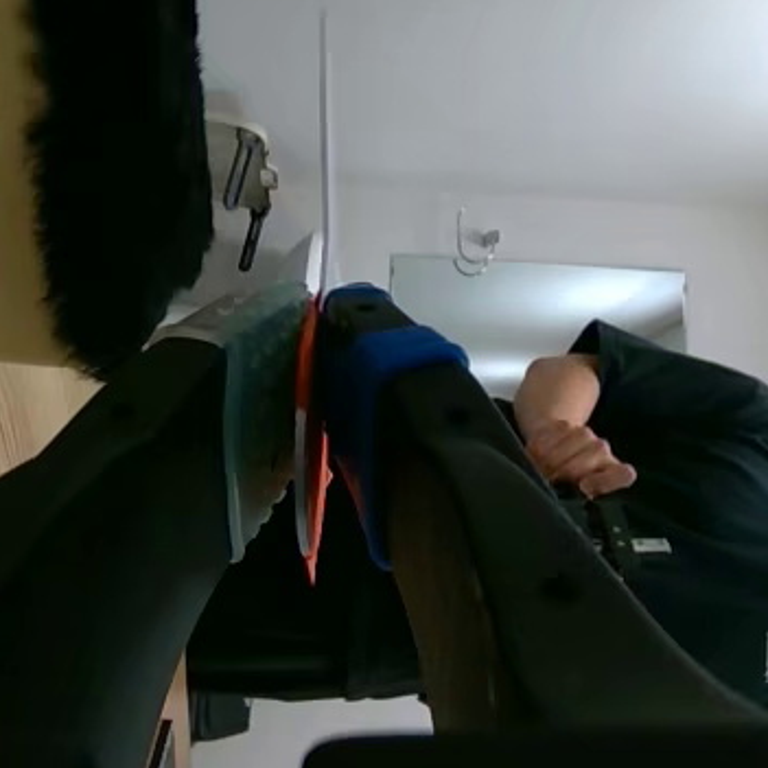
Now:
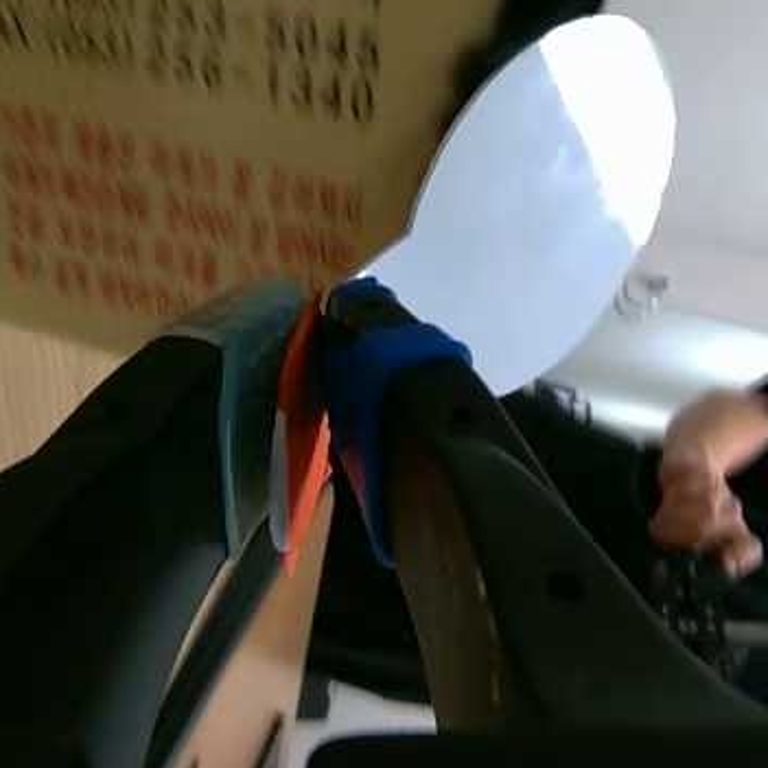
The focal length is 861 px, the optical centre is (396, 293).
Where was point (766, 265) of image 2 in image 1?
[585, 204]
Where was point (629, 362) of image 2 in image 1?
[475, 316]
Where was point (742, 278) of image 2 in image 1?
[565, 220]
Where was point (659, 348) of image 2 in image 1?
[501, 299]
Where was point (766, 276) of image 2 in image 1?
[587, 214]
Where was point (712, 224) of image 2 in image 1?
[528, 173]
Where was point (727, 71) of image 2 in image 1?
[510, 25]
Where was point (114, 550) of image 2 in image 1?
on the gripper
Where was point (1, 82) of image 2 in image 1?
out of view
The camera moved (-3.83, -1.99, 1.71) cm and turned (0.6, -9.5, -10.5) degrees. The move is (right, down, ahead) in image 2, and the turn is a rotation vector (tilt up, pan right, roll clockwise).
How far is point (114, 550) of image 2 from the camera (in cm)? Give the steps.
Same point in image 1: it moves with the camera, so can't triangulate
Estimated depth ≈ 7.5 cm
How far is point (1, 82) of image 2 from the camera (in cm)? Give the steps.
Same point in image 1: out of view, so can't triangulate
Estimated depth ≈ 14.7 cm
